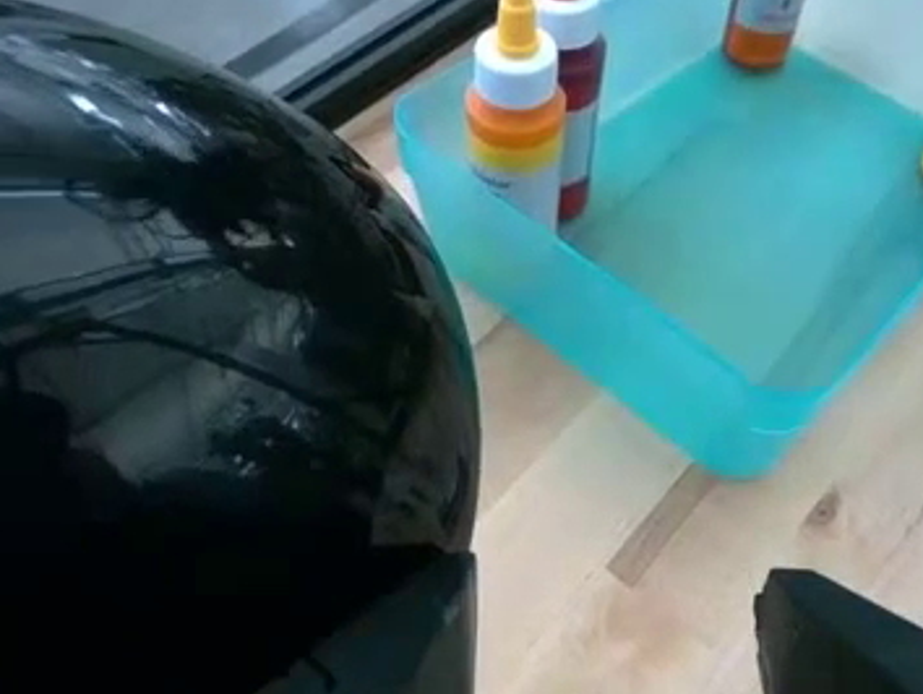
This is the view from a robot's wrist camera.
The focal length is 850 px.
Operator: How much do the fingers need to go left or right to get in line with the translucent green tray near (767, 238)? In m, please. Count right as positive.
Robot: 0.085
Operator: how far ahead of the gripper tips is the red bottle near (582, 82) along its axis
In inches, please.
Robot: 9.3
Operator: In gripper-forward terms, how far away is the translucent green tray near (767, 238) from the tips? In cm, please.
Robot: 27.8
